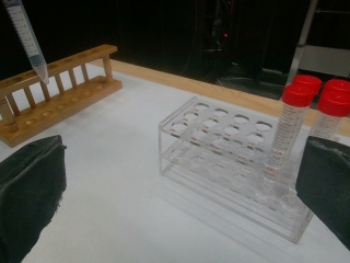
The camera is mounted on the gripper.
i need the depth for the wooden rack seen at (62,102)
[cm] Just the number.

41.1

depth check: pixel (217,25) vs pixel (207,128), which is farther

pixel (217,25)

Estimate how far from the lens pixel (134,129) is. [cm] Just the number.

36.9

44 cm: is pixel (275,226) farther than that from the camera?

nope

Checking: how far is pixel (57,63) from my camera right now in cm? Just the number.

37.2

